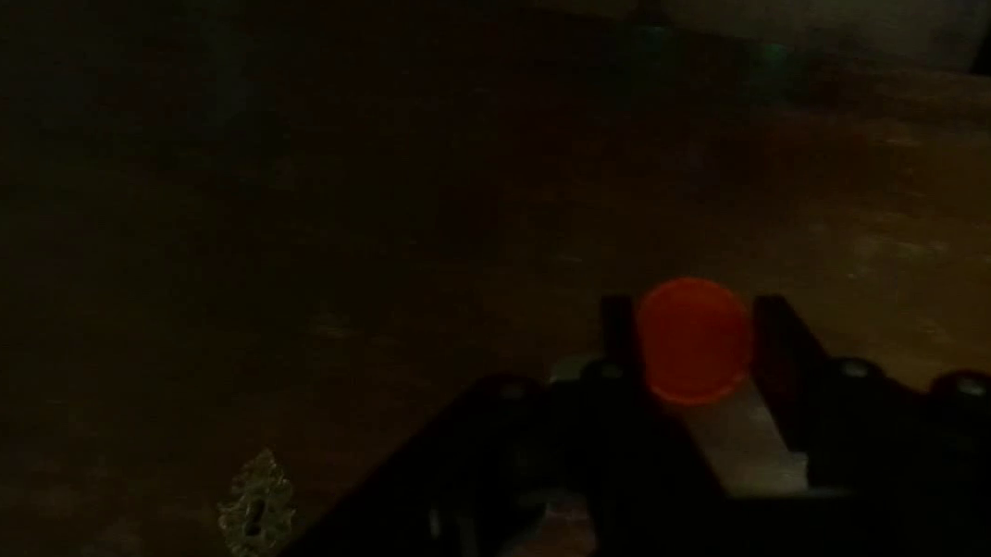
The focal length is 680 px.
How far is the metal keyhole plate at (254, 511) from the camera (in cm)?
32.7
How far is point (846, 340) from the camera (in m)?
0.357
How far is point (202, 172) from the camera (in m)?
0.373
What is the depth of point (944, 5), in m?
0.491
